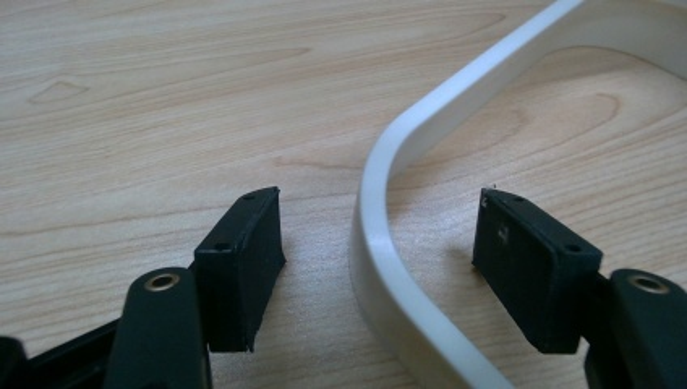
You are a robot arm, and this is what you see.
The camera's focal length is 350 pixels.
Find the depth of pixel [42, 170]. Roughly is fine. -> 12 cm.
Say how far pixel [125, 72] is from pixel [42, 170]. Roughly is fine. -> 5 cm.
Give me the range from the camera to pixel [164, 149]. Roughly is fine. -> 13 cm.
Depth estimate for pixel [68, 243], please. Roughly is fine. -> 11 cm.
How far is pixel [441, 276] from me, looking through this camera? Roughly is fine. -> 11 cm.
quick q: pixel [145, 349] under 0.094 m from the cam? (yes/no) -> Yes.
